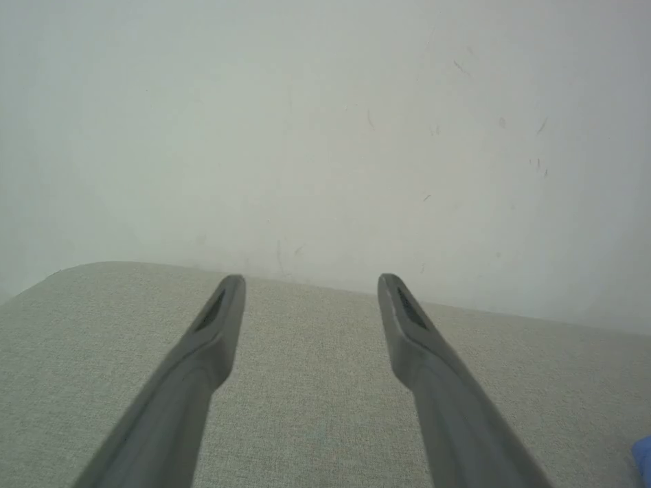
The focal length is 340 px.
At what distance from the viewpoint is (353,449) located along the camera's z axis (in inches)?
9.47

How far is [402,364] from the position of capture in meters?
0.08

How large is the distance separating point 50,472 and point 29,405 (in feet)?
0.21

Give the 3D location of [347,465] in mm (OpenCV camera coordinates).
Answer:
(15, 150, 230)

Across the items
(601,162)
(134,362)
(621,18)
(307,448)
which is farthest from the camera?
(601,162)

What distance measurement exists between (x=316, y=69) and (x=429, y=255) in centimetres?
32.7

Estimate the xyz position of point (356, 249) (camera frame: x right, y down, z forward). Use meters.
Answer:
(0.049, 0.009, 0.544)

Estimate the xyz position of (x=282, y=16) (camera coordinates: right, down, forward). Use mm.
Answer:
(-53, -281, 403)

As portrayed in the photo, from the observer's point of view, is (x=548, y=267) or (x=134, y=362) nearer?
(x=134, y=362)

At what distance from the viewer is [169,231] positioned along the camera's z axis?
0.54 metres

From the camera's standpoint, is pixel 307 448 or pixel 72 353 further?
pixel 72 353

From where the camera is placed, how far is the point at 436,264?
55.6 cm

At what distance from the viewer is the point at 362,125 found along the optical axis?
0.46 meters

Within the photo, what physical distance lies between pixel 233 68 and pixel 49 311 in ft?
1.17

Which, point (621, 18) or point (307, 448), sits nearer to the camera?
point (307, 448)

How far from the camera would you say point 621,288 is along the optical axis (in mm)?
586

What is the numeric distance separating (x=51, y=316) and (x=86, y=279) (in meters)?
0.09

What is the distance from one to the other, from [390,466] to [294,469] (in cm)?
6.6

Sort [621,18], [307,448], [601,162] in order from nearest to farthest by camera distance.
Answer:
[307,448], [621,18], [601,162]

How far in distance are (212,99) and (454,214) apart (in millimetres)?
389

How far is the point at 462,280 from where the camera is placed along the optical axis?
569 mm

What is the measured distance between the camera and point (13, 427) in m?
0.22

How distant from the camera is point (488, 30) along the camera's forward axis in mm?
407
